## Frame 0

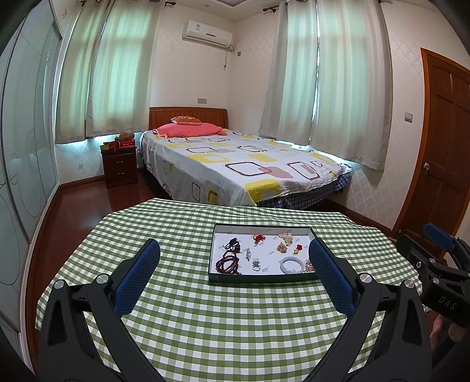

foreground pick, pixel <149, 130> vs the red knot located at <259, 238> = The red knot located at <259, 238>
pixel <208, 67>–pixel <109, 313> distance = 10.6 ft
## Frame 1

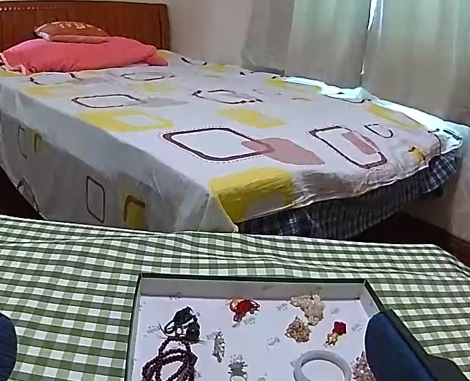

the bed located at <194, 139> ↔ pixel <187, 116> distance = 0.8 ft
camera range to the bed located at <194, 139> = 3.4 ft
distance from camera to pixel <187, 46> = 9.6 ft
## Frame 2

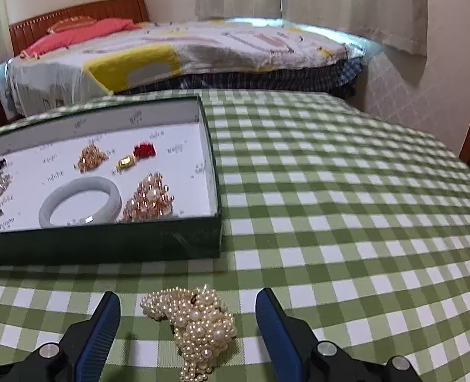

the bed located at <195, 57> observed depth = 2.0 ft
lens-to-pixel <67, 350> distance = 0.2 ft
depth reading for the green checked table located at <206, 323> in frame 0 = 0.9 ft
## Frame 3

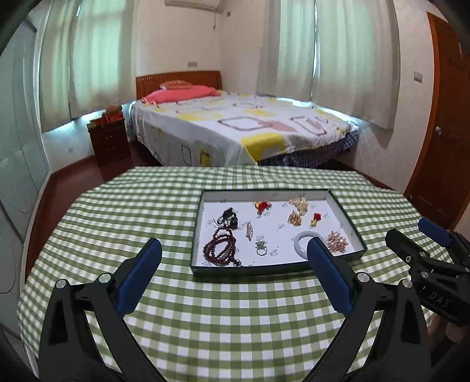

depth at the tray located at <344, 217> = 1.2 ft
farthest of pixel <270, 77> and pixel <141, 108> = Pixel <270, 77>
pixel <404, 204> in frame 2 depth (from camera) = 0.7 ft
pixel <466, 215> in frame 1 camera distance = 5.9 ft
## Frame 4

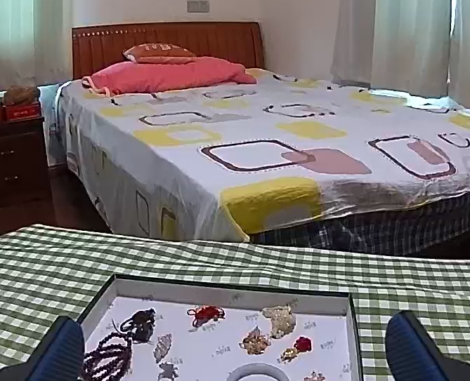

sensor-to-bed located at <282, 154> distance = 3.4 ft
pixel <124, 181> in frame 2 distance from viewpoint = 0.7 ft
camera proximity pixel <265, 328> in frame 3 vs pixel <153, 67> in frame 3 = Pixel <265, 328> in frame 3
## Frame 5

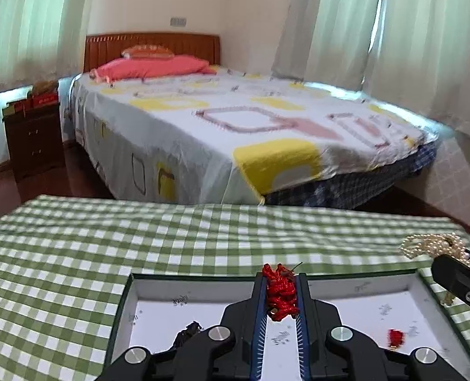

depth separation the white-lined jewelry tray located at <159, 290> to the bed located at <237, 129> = 1.1 ft
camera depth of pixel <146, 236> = 1.2 ft
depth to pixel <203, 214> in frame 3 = 1.3 ft
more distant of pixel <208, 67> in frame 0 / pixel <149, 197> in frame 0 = Pixel <208, 67> in frame 0
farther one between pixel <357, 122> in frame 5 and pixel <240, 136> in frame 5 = Pixel <357, 122> in frame 5
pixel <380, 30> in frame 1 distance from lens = 6.0 ft
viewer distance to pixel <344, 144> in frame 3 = 4.3 ft
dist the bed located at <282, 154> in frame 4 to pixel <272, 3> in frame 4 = 7.5 ft
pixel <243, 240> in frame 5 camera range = 1.2 ft
